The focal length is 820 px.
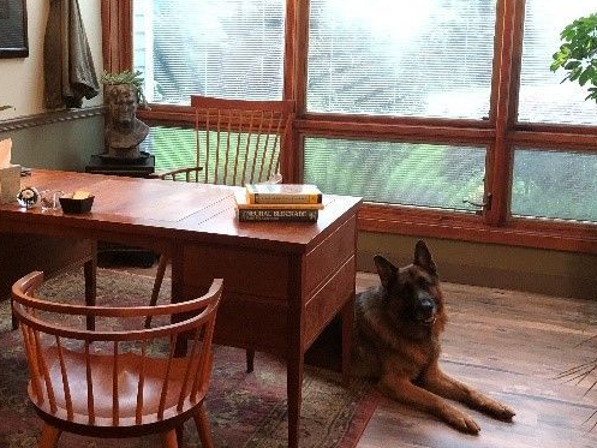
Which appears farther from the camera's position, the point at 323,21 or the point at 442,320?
the point at 323,21

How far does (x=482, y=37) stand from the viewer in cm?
435

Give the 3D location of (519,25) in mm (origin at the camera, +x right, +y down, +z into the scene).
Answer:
(1109, -1003, 4251)

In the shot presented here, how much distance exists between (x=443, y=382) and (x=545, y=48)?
1977mm

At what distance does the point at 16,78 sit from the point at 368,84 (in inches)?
75.0

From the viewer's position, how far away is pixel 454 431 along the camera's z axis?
9.53 feet

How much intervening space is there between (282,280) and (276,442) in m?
0.62

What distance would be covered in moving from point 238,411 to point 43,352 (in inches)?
36.2

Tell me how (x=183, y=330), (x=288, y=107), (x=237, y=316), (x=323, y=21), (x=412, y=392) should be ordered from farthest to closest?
(x=323, y=21), (x=288, y=107), (x=412, y=392), (x=237, y=316), (x=183, y=330)

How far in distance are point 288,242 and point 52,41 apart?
2.51m

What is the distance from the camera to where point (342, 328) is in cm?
315

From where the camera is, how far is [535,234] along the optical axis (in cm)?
437

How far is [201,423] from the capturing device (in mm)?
2271

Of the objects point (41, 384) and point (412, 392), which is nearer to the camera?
point (41, 384)

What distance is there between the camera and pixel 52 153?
176 inches

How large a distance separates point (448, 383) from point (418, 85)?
75.6 inches

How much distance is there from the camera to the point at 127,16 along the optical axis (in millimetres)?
4900

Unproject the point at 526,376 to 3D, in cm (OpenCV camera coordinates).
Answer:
(88, 59, 337)

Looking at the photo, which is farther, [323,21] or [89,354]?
[323,21]

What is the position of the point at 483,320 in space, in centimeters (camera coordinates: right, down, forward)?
(85, 44, 398)

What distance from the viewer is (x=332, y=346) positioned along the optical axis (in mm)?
3294

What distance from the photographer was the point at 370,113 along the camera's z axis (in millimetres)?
4634

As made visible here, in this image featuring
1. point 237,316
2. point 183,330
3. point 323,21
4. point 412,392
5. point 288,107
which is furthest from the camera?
point 323,21
